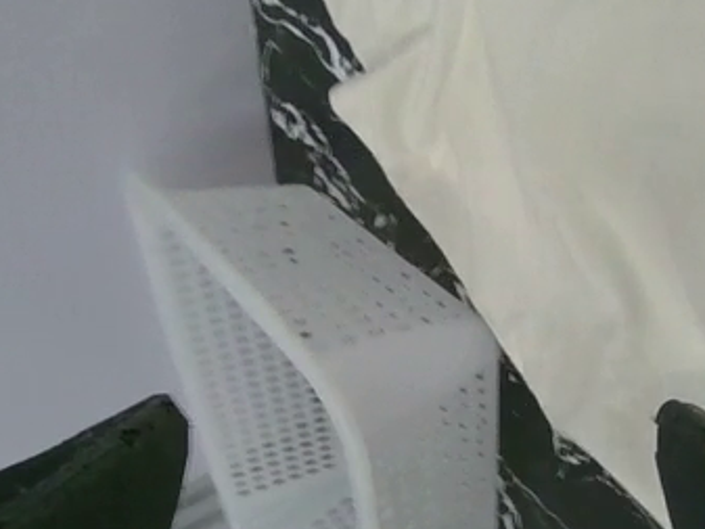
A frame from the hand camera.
Q: sideways offset the shirt at (703, 118) vs gripper
A: 8.1 cm right
Q: What advance is still needed to bring the fingertips level with the shirt at (703, 118)?
A: 11.8 cm
